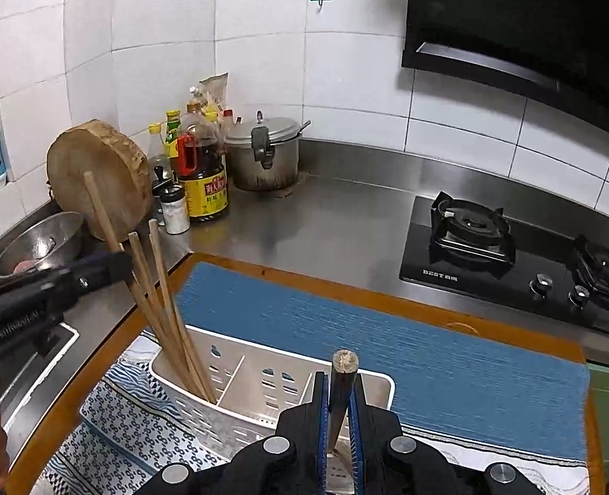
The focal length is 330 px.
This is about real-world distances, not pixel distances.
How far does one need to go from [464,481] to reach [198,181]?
758mm

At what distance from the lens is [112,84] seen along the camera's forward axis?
638mm

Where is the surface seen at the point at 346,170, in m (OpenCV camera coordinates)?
(0.128, -0.246, 1.003)

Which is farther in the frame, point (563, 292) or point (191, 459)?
point (563, 292)

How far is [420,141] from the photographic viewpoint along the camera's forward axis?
0.889 metres

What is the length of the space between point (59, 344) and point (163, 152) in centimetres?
54.7

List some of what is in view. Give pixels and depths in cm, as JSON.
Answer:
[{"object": "desk", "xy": [335, 238], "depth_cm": 71.5}, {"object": "patterned cloth", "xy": [124, 449], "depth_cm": 28.8}, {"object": "white caddy", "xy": [272, 386], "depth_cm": 27.7}]

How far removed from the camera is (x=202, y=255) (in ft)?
2.147

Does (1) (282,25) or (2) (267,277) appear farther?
(1) (282,25)

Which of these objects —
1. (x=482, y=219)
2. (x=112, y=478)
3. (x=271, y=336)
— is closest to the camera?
(x=112, y=478)

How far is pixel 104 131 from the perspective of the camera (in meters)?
0.591

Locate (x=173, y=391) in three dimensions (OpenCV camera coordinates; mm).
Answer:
(-107, 110, 226)

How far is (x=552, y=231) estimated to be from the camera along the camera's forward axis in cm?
80.6

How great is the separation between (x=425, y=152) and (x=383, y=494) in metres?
0.974

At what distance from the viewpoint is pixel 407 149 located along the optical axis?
36.14 inches

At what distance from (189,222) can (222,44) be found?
655 mm

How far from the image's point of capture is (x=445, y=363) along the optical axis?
15.05 inches

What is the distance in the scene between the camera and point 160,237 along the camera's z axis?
29.04 inches
